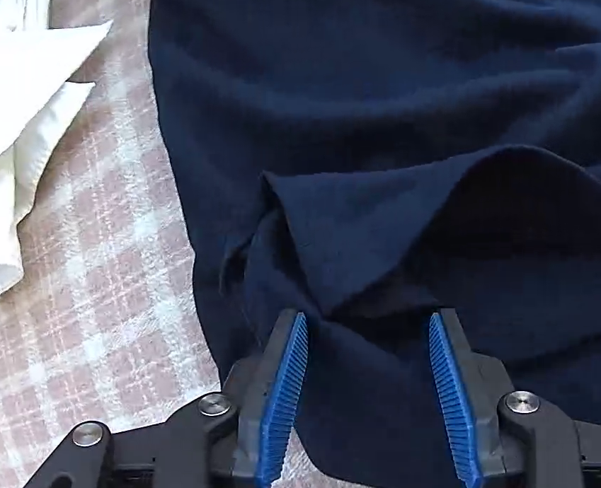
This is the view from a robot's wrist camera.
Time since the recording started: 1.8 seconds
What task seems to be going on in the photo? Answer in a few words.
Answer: Handling or folding laundry
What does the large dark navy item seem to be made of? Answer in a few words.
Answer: Soft woven or knit fabric
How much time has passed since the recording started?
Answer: 1.8 seconds have passed since the recording started.
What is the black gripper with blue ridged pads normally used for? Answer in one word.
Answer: Grasping
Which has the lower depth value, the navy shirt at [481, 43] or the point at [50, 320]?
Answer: The navy shirt at [481, 43]
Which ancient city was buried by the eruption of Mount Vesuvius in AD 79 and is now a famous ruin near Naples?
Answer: The city was Pompeii.
